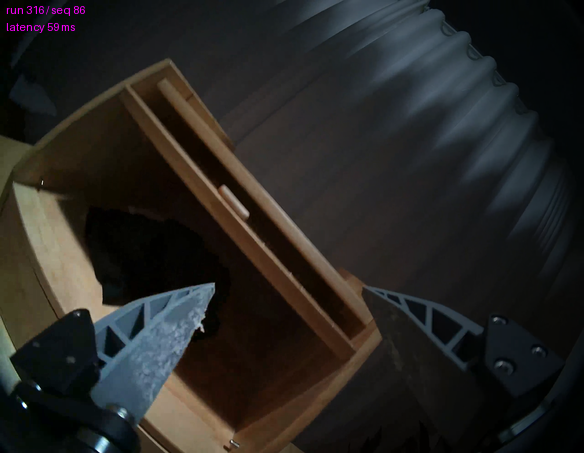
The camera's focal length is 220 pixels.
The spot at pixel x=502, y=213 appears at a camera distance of 1048 millimetres.
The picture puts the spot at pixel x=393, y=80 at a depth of 1127 millimetres.
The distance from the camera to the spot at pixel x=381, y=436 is 943 millimetres.
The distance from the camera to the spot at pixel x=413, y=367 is 68 millimetres.
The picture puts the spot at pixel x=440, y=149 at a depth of 1108 millimetres.
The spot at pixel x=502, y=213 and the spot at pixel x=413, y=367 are 1516 millimetres apart.
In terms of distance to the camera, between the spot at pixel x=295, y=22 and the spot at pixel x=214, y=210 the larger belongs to the spot at pixel x=295, y=22.
